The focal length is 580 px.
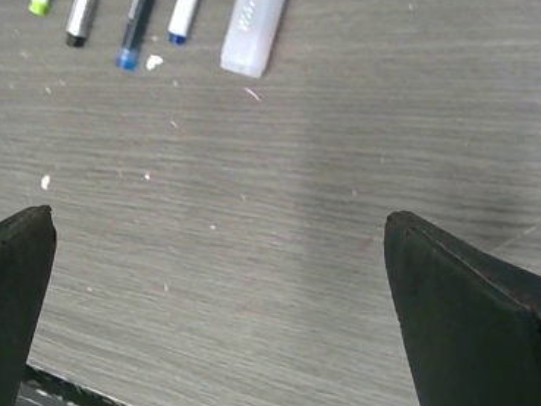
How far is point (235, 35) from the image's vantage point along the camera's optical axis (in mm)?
271

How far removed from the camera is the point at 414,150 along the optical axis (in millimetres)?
250

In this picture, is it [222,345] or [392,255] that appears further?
[222,345]

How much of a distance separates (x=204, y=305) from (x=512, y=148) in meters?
0.16

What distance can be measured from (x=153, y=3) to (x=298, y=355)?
199 mm

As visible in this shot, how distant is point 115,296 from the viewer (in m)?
0.33

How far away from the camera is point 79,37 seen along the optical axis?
324mm

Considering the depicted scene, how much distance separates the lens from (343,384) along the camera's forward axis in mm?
269

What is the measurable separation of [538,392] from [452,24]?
0.19m

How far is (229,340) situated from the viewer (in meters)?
0.29

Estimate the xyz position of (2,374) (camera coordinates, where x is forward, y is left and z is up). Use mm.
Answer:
(116, 55, -35)

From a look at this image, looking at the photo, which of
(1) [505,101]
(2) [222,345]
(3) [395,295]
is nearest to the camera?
(3) [395,295]

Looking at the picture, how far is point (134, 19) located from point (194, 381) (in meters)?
0.20

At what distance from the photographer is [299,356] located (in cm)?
27.8

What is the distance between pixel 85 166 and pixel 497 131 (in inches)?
8.75

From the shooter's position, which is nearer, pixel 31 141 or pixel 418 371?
pixel 418 371

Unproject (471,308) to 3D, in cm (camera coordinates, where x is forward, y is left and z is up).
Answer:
(10.2, -3.4, -1.8)

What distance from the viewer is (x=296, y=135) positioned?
0.896ft

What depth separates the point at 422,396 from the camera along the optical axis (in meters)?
0.13

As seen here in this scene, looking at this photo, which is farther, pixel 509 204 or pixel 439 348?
pixel 509 204

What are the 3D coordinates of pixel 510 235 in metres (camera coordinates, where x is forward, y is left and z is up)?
(0.235, -0.094, -0.012)

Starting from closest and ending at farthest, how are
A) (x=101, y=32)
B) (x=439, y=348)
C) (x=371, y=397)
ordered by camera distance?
(x=439, y=348) < (x=371, y=397) < (x=101, y=32)
